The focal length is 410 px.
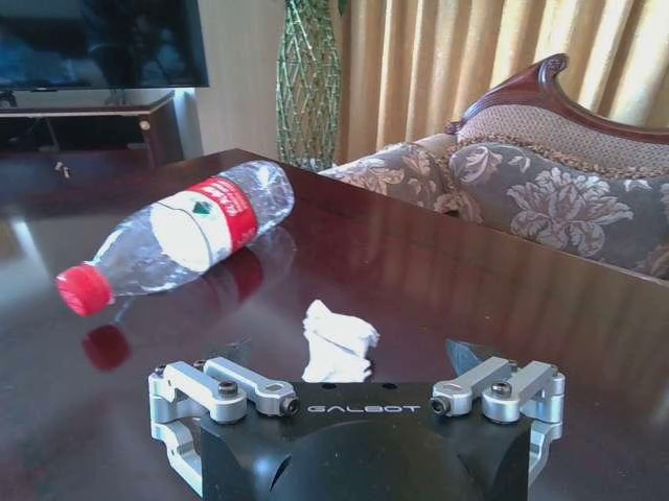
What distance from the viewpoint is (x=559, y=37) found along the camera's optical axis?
171.5 cm

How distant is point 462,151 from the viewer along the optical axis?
1336 mm

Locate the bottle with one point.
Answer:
(179, 238)

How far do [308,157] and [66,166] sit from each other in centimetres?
122.3

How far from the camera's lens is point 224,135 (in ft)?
8.520

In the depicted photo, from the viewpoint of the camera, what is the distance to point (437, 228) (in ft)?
1.320

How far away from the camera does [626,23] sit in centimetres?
156.9

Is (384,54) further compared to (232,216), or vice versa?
(384,54)

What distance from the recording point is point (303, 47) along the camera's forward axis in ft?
5.805

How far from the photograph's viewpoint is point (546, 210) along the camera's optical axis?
3.893 ft

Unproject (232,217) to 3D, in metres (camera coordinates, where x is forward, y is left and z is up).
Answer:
(0.332, 0.079, 0.029)

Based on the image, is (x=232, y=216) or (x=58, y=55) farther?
(x=58, y=55)

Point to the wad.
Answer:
(337, 340)

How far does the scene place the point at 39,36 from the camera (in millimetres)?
1845

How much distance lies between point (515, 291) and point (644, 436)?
0.127m

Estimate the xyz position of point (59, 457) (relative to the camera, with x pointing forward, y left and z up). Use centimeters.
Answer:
(19.8, 13.3, -10.0)

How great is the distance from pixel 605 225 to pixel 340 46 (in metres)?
1.895

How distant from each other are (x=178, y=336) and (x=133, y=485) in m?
0.103

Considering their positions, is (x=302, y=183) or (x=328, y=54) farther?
(x=328, y=54)
